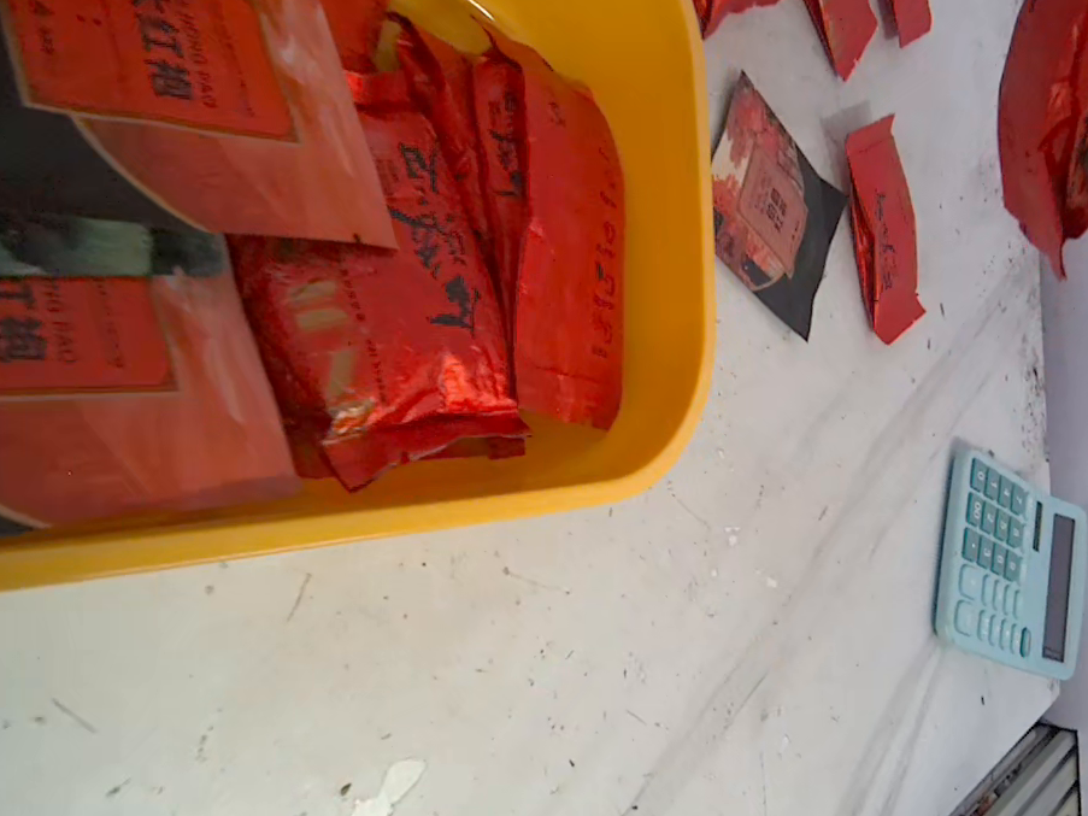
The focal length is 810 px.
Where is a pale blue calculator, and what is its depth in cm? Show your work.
Location: (1011, 579)
Endpoints: (1002, 660), (1023, 481)
Size in pixels = sqrt((1023 - 1002)^2 + (660 - 481)^2) = 180 px
True size ≈ 11.6 cm
Depth = focal length * true size / size in pixels = 810 * 11.6 / 180 = 52.2 cm
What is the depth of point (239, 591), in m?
0.21
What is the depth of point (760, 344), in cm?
37.8
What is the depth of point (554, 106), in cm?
22.2
